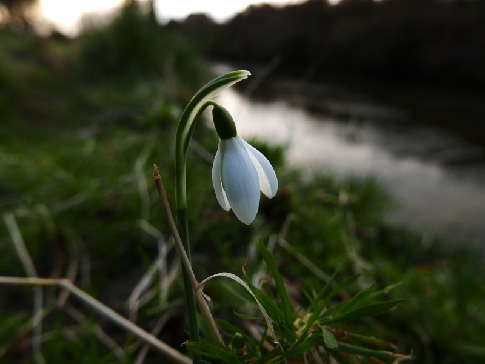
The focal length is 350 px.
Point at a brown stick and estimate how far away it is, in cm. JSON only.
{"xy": [186, 259], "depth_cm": 8.6}
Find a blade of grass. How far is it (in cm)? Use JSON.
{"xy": [279, 285], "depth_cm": 9.6}
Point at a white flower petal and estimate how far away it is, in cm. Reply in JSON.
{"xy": [240, 181], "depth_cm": 8.7}
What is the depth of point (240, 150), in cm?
8.8
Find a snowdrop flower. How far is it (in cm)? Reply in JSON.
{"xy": [239, 170], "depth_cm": 8.7}
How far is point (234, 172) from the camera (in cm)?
8.7
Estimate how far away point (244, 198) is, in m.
0.09
